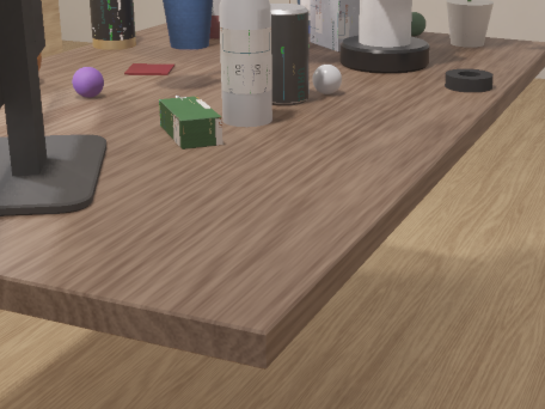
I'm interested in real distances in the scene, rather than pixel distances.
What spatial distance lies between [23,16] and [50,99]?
371 millimetres

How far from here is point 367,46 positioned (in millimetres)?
1386

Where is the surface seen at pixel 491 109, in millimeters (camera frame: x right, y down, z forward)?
(287, -125, 1195)

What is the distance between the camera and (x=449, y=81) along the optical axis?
4.166 feet

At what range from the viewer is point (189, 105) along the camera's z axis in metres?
1.068

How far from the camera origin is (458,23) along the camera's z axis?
154.3 centimetres

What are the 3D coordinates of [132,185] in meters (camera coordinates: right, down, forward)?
(-0.136, -0.018, 0.914)

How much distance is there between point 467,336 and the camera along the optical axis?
1872mm

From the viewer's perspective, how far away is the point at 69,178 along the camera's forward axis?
2.971 ft

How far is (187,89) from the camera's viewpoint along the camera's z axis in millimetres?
1281

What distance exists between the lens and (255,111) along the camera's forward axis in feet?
3.607
